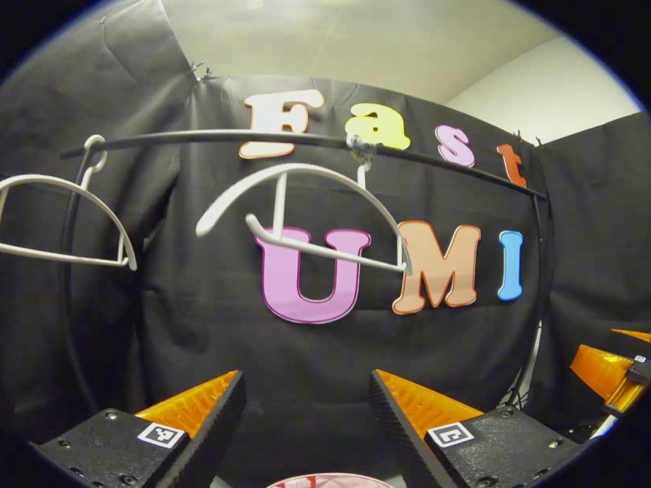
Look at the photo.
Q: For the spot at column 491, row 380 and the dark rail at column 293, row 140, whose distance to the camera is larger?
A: spot at column 491, row 380
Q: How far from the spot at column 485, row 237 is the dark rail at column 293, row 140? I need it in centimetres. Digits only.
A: 78.7
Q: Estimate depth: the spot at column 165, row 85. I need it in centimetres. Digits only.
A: 50.1
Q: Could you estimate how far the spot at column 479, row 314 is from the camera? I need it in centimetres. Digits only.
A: 74.4
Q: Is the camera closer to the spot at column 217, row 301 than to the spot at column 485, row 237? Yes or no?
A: yes
